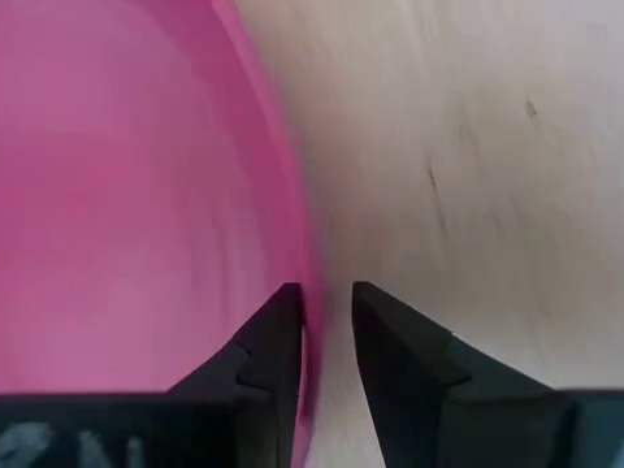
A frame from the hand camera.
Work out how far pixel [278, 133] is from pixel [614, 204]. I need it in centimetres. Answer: About 7.9cm.
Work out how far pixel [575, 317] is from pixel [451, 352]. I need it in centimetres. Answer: About 4.1cm.
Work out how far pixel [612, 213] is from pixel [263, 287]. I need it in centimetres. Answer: About 8.7cm.
